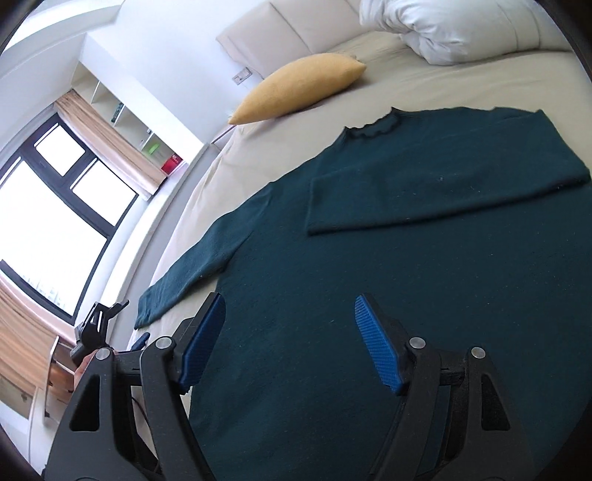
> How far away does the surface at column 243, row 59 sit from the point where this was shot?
About 131 cm.
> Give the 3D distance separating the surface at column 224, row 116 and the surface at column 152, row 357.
About 207 cm.
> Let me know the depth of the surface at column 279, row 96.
About 50 cm.
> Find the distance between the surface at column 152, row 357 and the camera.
About 6 cm.
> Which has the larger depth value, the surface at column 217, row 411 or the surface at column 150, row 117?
The surface at column 150, row 117.
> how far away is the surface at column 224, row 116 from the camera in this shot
About 173 cm.
